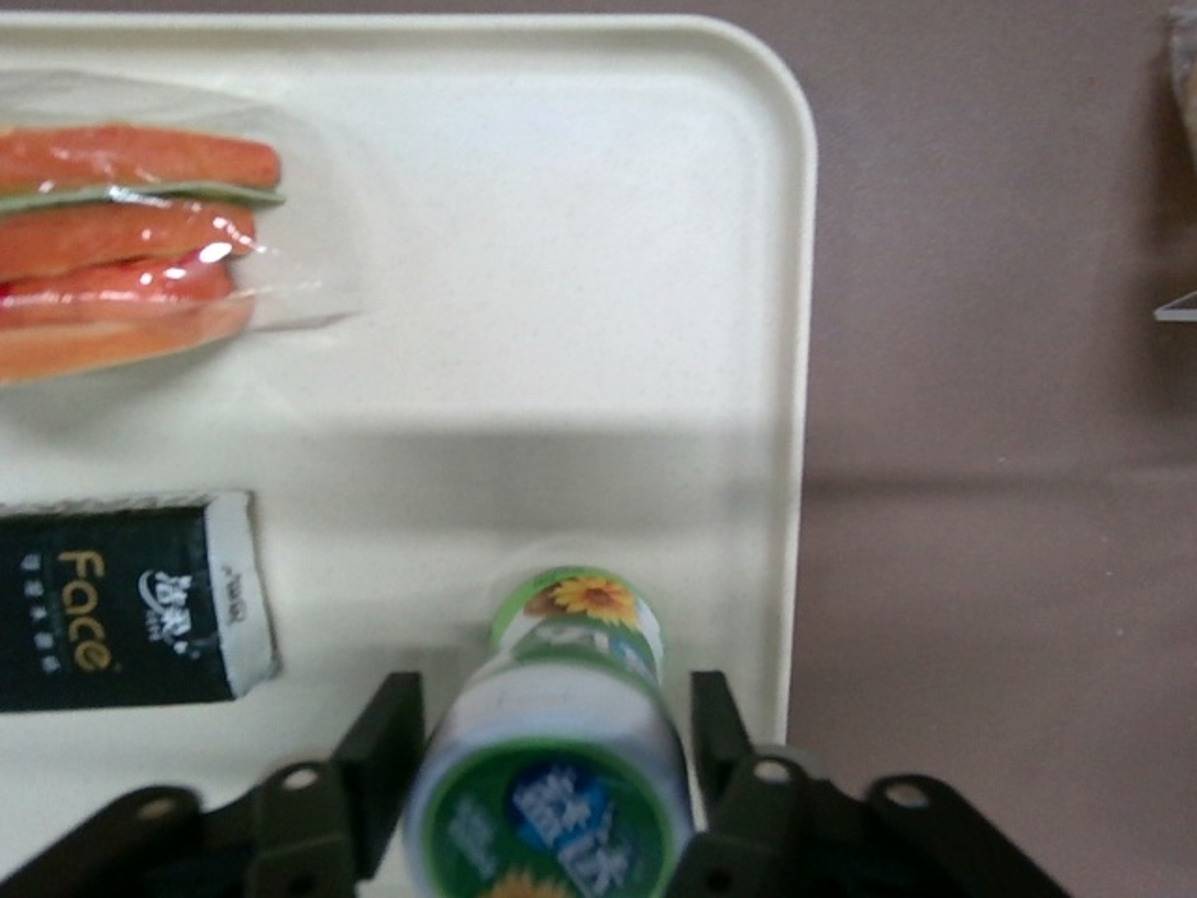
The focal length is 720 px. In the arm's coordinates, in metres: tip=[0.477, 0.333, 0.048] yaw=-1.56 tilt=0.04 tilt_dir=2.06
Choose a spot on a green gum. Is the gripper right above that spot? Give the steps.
Green gum: at (562, 747)
Spot straight below the gripper: (561, 697)
Error right in the image: about 0.003 m
Error up in the image: about 0.006 m, after correcting for the viewing angle (in raw pixels, the point is below the landing spot)
Image right, in the arm's axes = (cos(yaw), sin(yaw)) = (cos(-1.56), sin(-1.56)) = (0.011, -1.000)
Image up, in the arm's axes = (-sin(yaw), cos(yaw)) = (1.000, 0.011)
Move = error right * image right + error up * image up = 0.003 * (0.011, -1.000) + 0.006 * (1.000, 0.011) = (0.006, -0.003) m
New position = tip + move = (0.477, 0.333) + (0.006, -0.003) = (0.483, 0.330) m
Length of the move = sqrt(0.006^2 + (-0.003)^2) = 0.007 m
Lined up (within 0.02 m)? 0.007 < 0.02, so yes
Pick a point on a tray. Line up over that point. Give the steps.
Tray: at (562, 281)
Spot straight below the gripper: (561, 697)
Error right in the image: about -0.003 m
Error up in the image: about 0.092 m
Image right, in the arm's axes = (cos(yaw), sin(yaw)) = (cos(-1.56), sin(-1.56)) = (0.011, -1.000)
Image up, in the arm's axes = (-sin(yaw), cos(yaw)) = (1.000, 0.011)
Move = error right * image right + error up * image up = -0.003 * (0.011, -1.000) + 0.092 * (1.000, 0.011) = (0.092, 0.004) m
New position = tip + move = (0.477, 0.333) + (0.092, 0.004) = (0.569, 0.337) m
Length of the move = sqrt(0.092^2 + 0.004^2) = 0.092 m
Lined up before the move (within 0.02 m)? 0.092 >= 0.02, so no
